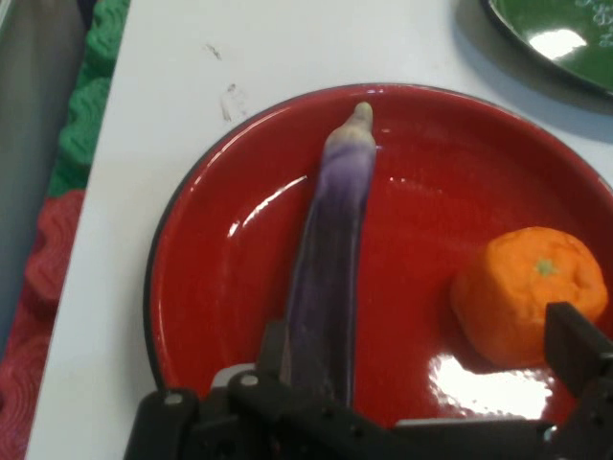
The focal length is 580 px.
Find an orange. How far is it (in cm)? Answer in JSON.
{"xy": [530, 292], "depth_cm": 25.8}
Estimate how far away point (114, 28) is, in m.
0.715
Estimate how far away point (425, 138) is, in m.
0.347
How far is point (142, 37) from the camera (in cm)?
39.8
